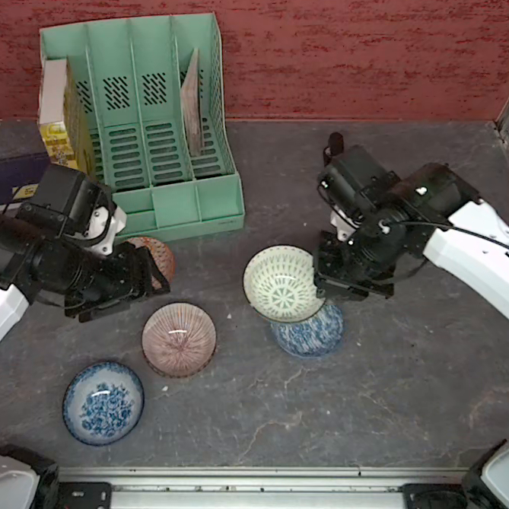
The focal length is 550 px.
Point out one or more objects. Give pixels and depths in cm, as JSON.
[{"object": "pink brown striped bowl", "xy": [179, 338], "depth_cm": 88.9}, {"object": "blue floral rimmed bowl", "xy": [103, 402], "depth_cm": 83.9}, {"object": "thin book in organizer", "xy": [194, 119], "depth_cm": 112.5}]
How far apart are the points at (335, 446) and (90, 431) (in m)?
0.362
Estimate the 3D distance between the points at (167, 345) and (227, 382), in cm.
11.1
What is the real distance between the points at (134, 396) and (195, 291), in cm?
20.9
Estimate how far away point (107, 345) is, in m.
0.911
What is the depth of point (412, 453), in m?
0.811
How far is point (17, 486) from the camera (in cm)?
62.5
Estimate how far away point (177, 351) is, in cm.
87.5
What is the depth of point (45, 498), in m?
0.660
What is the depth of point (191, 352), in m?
0.870
